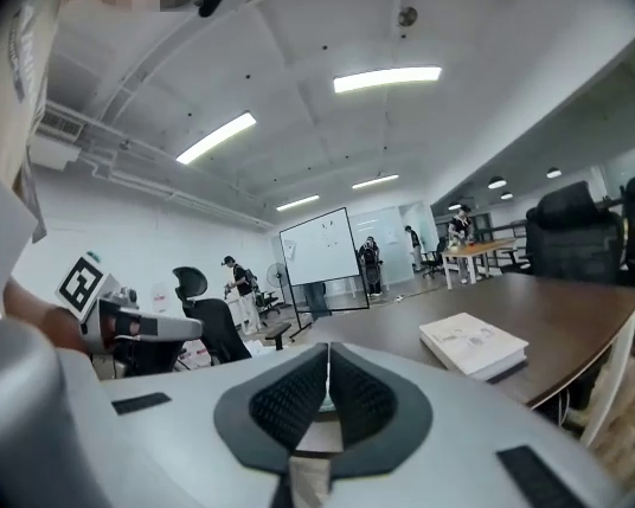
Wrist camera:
What distance is there between the spot at pixel <324, 174> and the book located at <474, 343>, in m? Answer 'unknown' if you can't see it. 5.02 m
